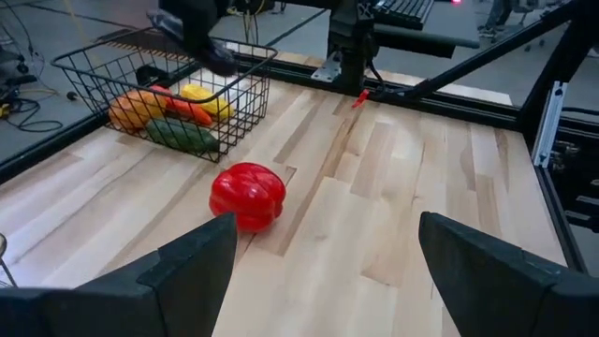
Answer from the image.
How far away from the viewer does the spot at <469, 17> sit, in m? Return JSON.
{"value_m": 1.03}

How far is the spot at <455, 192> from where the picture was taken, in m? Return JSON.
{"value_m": 0.45}

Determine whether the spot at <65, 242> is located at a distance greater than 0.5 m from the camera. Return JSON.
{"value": false}

